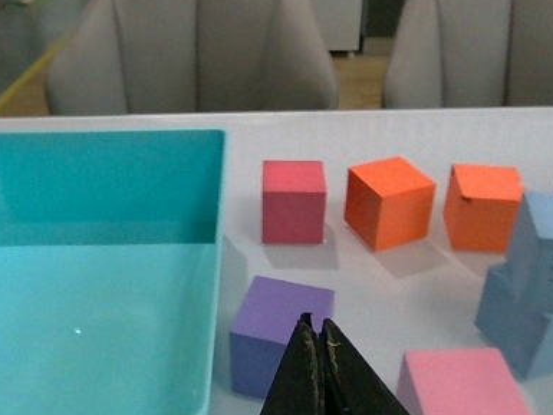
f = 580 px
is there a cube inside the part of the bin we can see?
no
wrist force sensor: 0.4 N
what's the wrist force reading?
0.4 N
What depth would a depth sensor at the camera report for pixel (109, 254) in centimetres?
approximately 53.3 cm
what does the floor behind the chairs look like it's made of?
wood
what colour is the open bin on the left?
teal
